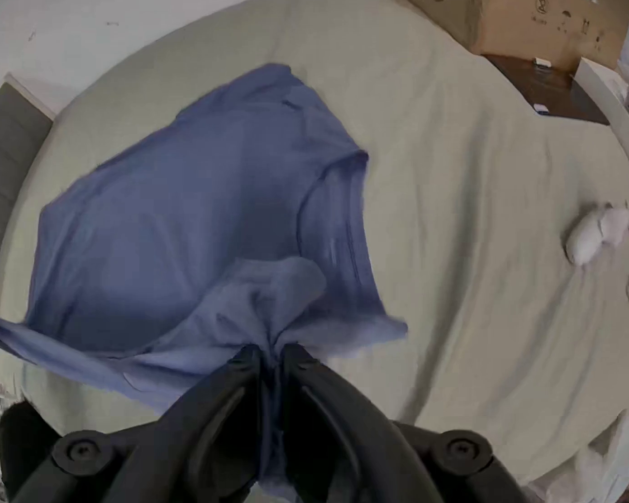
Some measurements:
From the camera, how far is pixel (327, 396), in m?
~0.070 m
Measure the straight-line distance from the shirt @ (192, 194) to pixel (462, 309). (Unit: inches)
~12.9 in
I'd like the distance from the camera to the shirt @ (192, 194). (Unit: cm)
~29.5 cm
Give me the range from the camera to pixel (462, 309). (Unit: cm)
~20.9 cm
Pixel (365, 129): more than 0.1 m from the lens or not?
yes
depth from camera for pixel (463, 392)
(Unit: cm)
~18.5 cm
